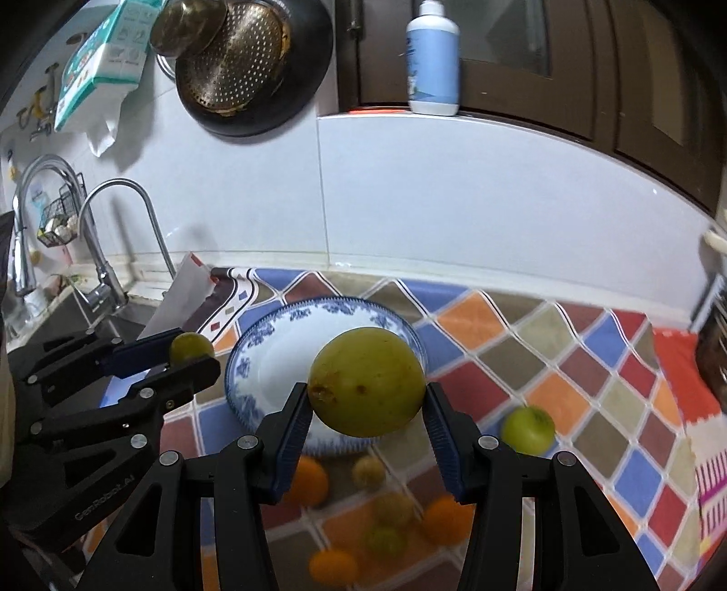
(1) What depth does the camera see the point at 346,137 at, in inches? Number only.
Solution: 10.8
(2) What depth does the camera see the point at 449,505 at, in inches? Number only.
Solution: 6.0
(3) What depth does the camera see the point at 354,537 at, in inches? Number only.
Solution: 6.3
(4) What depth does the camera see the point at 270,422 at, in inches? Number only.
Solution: 3.4
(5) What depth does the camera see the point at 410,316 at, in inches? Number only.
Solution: 14.0
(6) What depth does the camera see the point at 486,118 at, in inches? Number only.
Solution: 10.6
